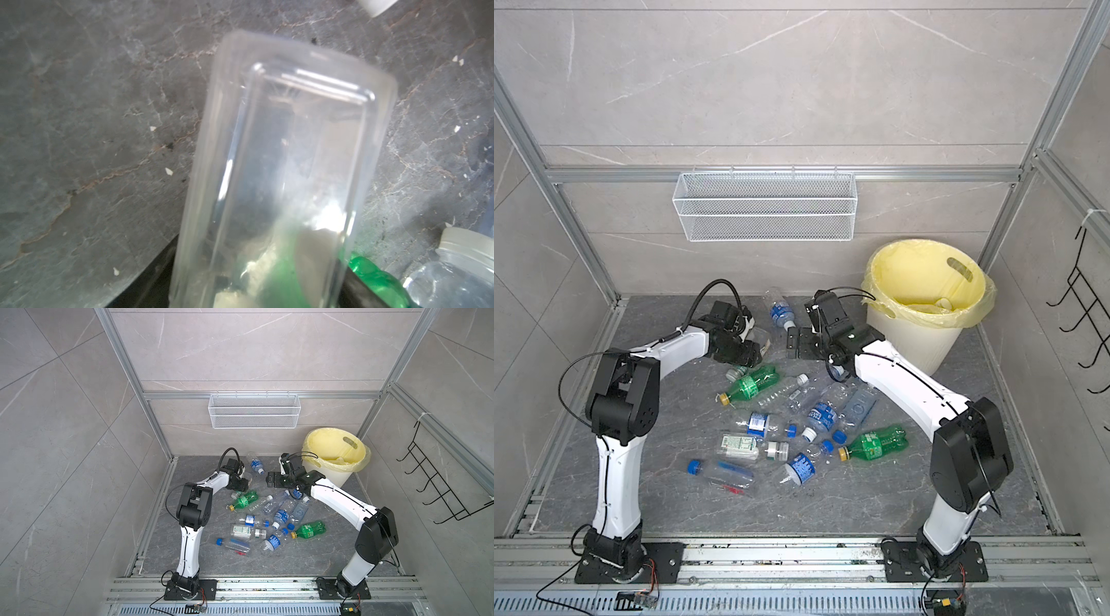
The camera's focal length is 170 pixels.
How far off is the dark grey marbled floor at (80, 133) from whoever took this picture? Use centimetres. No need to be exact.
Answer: 9 cm.
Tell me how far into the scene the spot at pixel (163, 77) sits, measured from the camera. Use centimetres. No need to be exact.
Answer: Approximately 10 cm.
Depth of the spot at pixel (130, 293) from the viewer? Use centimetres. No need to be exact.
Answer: About 6 cm.
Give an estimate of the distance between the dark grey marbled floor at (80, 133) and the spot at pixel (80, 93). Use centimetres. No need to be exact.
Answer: My estimate is 2 cm.
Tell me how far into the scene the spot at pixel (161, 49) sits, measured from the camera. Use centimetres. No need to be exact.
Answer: Looks like 10 cm.
